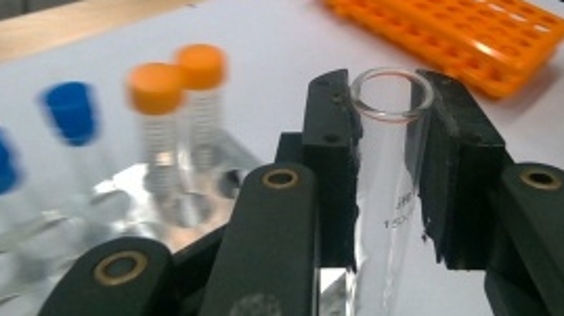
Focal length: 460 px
Of the tube @ (393, 95) and the orange rack @ (474, 32), which lies nearer to the camera?
Options: the tube | the orange rack
the tube

Depth estimate for the blue cap @ (68, 97), please.
Options: 0.604m | 0.156m | 0.307m | 0.080m
0.156m

How far is the orange rack @ (474, 32) from the tube @ (393, 95)?
Options: 0.033m | 0.071m | 0.321m | 0.151m
0.321m

What size is the blue cap @ (68, 97) along its longest edge?
Options: 0.010m | 0.021m
0.021m

